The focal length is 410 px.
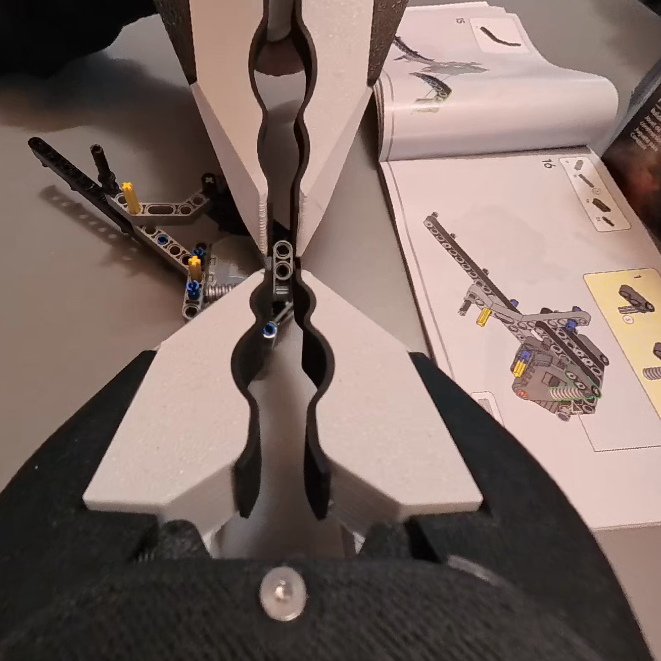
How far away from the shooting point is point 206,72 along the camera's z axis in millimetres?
130

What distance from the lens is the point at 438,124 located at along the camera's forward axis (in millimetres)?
231

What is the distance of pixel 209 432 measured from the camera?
0.241 ft

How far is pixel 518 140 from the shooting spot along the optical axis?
244mm

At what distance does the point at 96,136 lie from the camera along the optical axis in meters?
0.240

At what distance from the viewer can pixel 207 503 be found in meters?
0.068

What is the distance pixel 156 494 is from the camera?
6.3cm

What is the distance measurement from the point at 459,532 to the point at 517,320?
0.515 feet

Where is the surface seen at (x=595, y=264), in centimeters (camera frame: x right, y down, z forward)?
(13.1, -3.5, 22.0)

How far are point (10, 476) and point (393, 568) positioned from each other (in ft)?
0.551

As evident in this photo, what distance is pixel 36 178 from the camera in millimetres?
220

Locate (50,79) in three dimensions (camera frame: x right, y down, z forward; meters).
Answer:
(-0.201, -0.182, 0.261)

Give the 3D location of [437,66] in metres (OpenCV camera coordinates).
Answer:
(0.069, -0.176, 0.270)

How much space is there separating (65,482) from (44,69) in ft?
1.038

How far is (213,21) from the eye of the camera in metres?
0.127

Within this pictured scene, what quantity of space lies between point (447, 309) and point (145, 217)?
14.8cm

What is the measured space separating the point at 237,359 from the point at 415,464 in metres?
0.043

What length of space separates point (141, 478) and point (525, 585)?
0.058m
